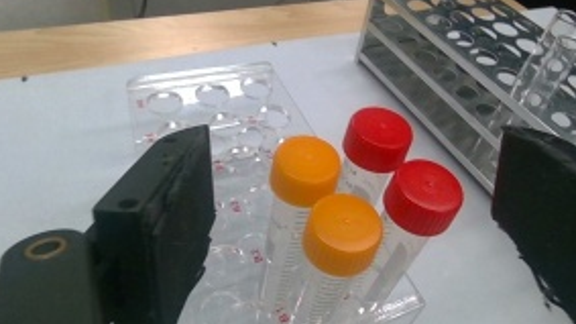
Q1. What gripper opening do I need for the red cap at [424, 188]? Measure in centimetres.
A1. 2.0

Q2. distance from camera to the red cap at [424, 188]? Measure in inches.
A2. 4.9

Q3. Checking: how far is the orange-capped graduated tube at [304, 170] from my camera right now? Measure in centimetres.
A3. 13.0

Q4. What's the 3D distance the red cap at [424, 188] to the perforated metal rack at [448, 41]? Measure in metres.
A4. 0.209

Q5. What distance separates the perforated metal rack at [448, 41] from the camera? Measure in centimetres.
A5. 30.3

